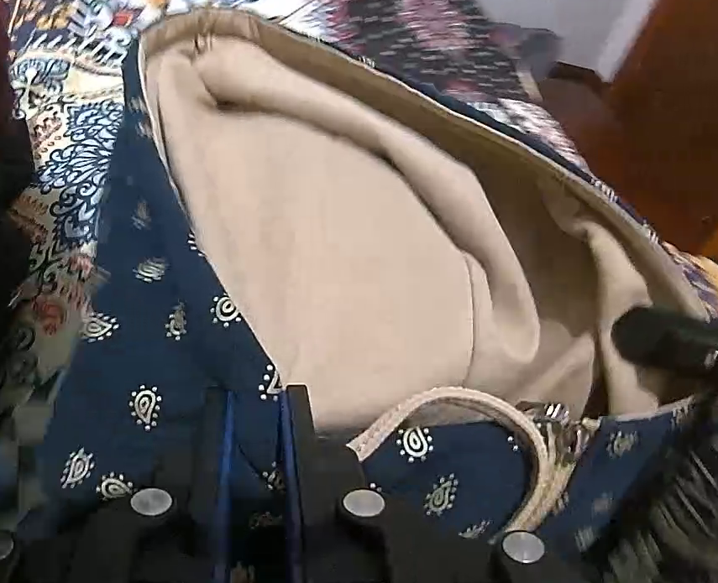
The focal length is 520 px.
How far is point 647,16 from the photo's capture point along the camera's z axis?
1.616 metres

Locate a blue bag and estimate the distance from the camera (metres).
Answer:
(166, 372), 0.111 metres

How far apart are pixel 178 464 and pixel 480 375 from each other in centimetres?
11.6

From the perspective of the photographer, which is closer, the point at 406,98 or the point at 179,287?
the point at 179,287

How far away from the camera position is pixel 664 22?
155.0 centimetres

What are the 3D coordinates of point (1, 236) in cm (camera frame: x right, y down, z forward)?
(-13.1, -2.0, 15.6)

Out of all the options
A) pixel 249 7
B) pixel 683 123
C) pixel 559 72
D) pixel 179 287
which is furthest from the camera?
pixel 559 72

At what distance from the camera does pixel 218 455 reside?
8.6 cm

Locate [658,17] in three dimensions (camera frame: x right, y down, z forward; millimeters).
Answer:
(1240, -1033, 1567)

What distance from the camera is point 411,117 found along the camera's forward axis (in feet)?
0.634

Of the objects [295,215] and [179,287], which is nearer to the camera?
[179,287]

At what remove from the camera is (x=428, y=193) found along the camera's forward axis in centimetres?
18.8

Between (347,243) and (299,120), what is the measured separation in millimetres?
58

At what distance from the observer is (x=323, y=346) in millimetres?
158

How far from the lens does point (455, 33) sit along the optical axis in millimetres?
497

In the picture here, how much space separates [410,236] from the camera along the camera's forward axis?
0.181m

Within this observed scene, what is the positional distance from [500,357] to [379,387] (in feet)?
0.155
